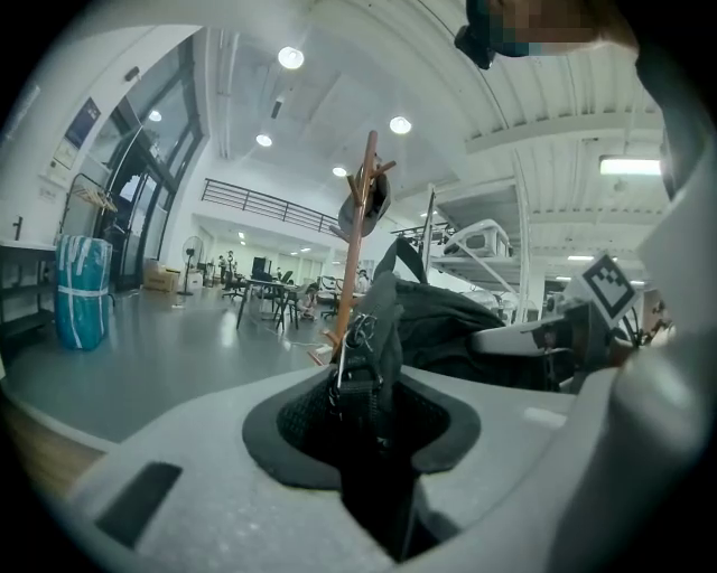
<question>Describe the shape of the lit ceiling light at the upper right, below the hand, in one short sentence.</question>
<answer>It is a long, narrow rectangle.</answer>
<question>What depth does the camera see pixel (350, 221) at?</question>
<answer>Estimated at 47 cm.</answer>
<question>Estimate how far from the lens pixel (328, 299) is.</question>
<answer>Pixel (328, 299) sits about 546 cm away.</answer>
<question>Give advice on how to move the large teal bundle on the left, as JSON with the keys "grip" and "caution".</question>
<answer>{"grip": "Hold it firmly from both sides with two arms or grippers, keeping it upright.", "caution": "Its weight is unknown, so test it gently first and don't rely on the pale strap around it to bear the load."}</answer>
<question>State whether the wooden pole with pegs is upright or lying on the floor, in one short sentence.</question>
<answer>The wooden pole with pegs is standing upright, leaning slightly in the view.</answer>
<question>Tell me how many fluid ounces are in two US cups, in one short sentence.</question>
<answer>Two US cups hold 16 US fluid ounces.</answer>
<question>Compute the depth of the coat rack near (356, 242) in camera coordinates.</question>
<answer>Around 46 cm.</answer>
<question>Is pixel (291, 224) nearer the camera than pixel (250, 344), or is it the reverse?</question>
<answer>Looks like pixel (250, 344).</answer>
